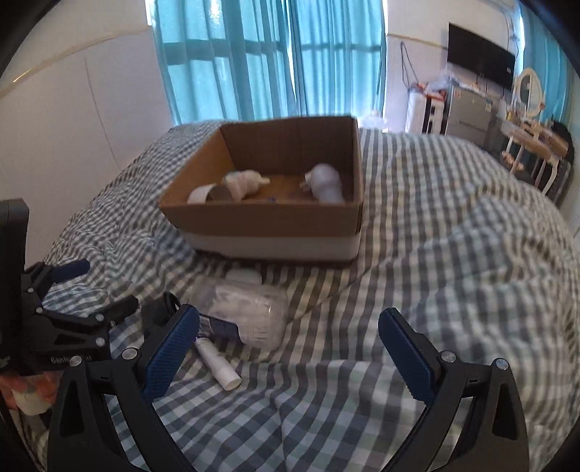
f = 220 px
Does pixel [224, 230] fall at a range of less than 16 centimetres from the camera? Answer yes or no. No.
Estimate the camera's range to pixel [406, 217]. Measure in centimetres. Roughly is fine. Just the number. 26
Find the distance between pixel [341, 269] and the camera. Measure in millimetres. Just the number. 257
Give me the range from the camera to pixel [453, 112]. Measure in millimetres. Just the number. 1160
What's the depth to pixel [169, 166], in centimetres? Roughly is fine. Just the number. 44
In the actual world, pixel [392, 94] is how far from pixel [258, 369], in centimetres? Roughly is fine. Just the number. 230
